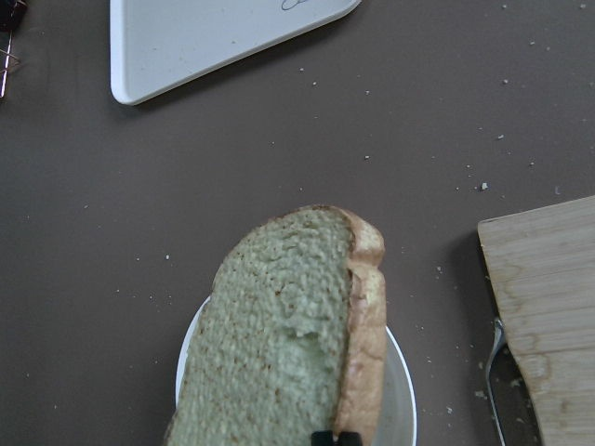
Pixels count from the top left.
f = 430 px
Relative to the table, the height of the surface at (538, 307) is 2 cm.
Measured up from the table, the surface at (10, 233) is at 0 cm.
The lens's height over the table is 32 cm.
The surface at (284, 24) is 0 cm above the table.
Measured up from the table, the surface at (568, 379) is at 3 cm.
